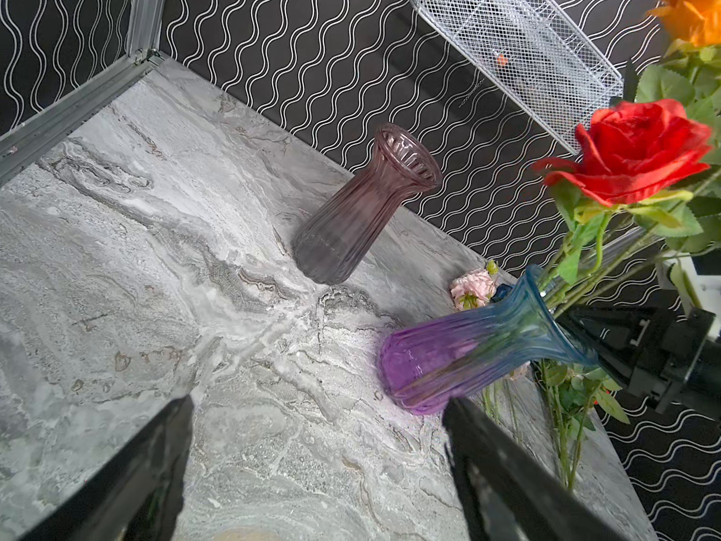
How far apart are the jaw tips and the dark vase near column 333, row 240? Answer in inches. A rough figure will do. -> Looks like 13 inches.
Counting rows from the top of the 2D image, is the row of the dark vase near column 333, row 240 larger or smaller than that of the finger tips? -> The row number is smaller for the dark vase near column 333, row 240.
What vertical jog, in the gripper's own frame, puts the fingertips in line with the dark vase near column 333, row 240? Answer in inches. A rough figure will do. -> Shift 4 inches down.
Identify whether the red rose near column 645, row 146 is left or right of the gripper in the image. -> Going by the photo, right.
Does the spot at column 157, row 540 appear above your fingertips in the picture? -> No.
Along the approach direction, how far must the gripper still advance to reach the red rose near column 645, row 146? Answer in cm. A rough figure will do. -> About 14 centimetres, forward only.
